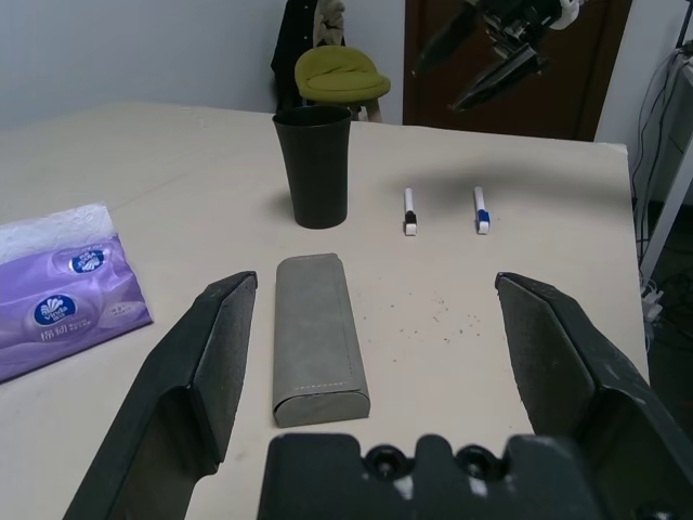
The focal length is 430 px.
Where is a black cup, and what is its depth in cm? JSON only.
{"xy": [314, 132], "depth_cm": 40.0}
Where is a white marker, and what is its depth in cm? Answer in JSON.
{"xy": [482, 216], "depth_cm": 45.4}
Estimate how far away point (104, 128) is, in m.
0.905
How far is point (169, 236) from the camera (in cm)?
47.4
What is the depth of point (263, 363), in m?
0.304
